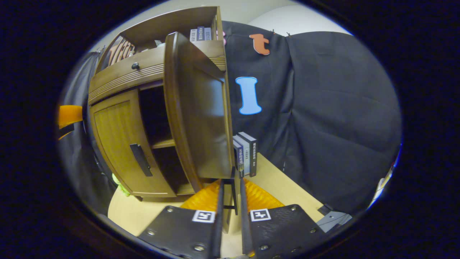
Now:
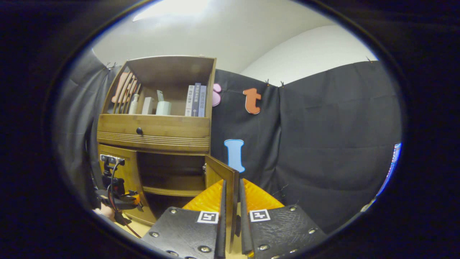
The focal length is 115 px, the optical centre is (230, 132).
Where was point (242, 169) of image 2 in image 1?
[258, 109]
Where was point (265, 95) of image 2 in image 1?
[273, 41]
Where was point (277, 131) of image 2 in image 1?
[290, 73]
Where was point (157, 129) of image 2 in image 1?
[158, 58]
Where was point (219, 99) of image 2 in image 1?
[224, 42]
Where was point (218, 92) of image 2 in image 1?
[223, 36]
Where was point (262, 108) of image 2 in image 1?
[271, 51]
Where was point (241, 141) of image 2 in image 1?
[254, 79]
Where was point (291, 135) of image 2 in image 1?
[305, 77]
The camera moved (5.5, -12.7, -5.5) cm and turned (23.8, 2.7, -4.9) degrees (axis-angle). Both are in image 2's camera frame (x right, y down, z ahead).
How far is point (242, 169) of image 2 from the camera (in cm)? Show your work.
In image 1: (258, 109)
Lens distortion: too large to triangulate
Depth by eye ≈ 71.3 cm
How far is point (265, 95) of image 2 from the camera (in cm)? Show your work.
In image 1: (273, 41)
Lens distortion: too large to triangulate
Depth by eye ≈ 97.6 cm
